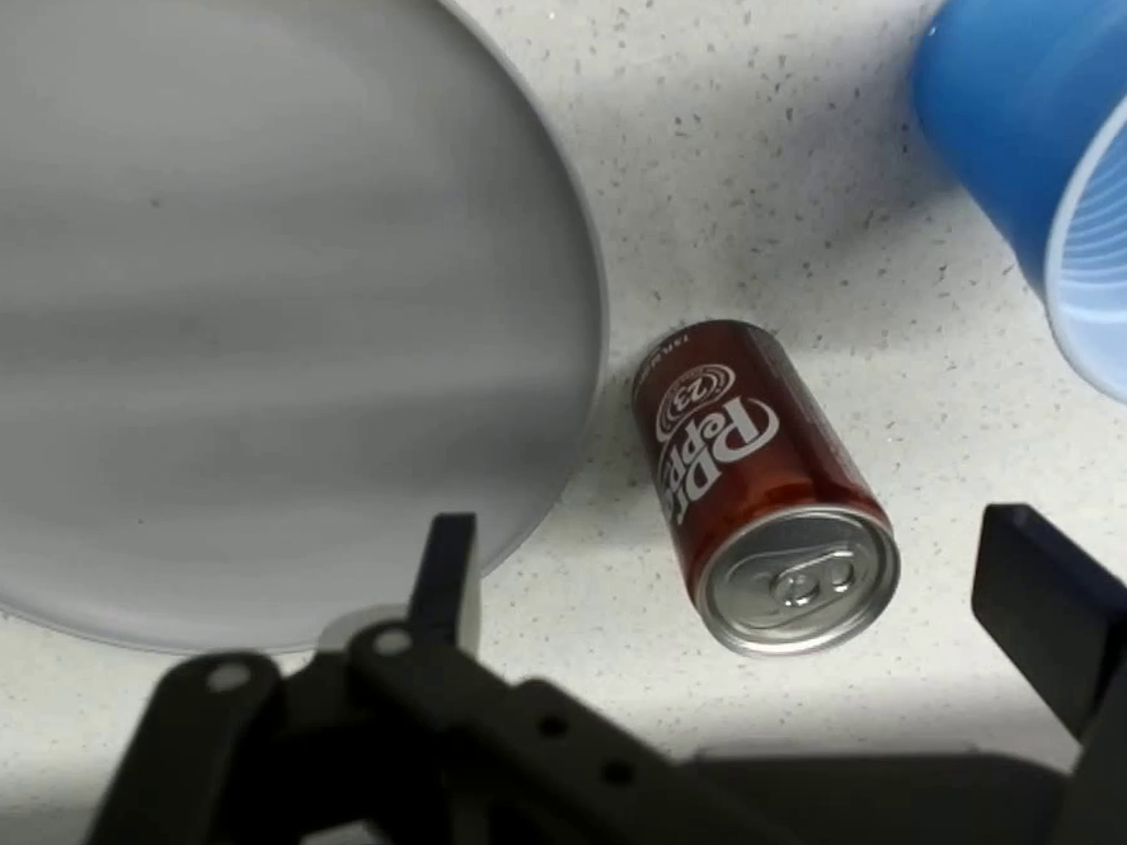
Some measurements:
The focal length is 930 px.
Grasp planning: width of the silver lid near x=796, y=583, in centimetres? 5.4 centimetres wide.
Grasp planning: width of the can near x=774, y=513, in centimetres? 5.3 centimetres wide.
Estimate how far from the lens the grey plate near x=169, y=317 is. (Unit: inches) Approximately 11.6 inches.
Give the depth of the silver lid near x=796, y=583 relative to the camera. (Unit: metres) Maybe 0.245 metres.
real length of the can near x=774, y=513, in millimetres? close to 110 millimetres
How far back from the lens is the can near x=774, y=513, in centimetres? About 23.4 centimetres from the camera.
